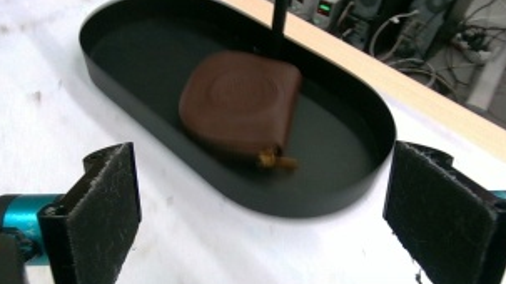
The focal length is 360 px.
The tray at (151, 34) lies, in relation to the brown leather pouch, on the left side of it in the image.
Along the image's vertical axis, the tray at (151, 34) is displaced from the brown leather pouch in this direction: up.
